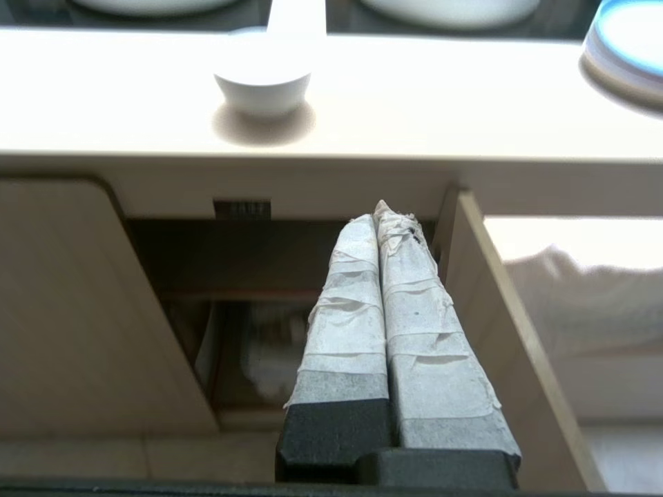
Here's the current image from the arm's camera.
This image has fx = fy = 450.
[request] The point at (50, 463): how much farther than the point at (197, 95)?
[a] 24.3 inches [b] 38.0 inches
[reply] a
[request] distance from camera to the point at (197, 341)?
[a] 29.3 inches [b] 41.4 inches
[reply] b
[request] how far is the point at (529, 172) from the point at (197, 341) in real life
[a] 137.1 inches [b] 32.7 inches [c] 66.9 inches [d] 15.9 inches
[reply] b
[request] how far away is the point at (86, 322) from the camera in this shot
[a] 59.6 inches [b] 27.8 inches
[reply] b
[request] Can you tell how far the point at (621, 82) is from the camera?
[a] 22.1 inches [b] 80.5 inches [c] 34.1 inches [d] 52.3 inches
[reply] a
